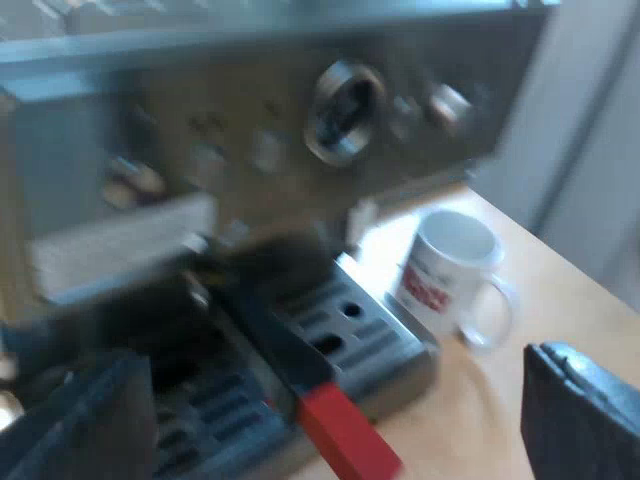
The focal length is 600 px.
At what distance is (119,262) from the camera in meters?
0.227

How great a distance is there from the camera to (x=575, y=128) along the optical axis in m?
1.409

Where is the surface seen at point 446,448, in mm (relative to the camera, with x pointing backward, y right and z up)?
(-493, 96, -156)

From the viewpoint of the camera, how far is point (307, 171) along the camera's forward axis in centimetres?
27.0

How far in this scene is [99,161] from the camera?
19.6 cm

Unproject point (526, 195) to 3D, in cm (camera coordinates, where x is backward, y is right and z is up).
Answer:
(-155.7, 50.7, 15.3)

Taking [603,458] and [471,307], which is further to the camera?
[471,307]

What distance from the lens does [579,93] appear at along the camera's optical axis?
1375 mm

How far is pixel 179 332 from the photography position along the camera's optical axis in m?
0.450

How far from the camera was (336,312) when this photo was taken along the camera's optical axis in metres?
0.499

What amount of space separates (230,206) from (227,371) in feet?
0.700

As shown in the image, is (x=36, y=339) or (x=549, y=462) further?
(x=36, y=339)

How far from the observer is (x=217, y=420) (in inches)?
15.85

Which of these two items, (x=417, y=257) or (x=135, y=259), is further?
(x=417, y=257)

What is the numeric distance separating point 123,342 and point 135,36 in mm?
290

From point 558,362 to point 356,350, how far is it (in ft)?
1.222

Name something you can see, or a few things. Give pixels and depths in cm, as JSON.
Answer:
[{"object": "table", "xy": [570, 300], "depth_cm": 67.2}, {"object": "drip tray", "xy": [370, 330], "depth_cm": 49.1}]

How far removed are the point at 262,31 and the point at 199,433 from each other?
0.271 metres
